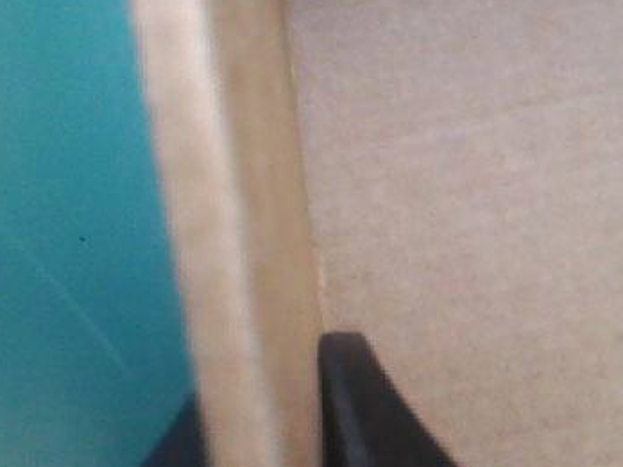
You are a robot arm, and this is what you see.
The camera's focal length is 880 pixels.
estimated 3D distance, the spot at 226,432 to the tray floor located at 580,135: 10 centimeters
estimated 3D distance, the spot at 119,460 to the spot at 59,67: 13 centimeters
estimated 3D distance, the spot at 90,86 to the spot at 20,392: 10 centimeters
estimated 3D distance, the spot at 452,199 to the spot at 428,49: 3 centimeters
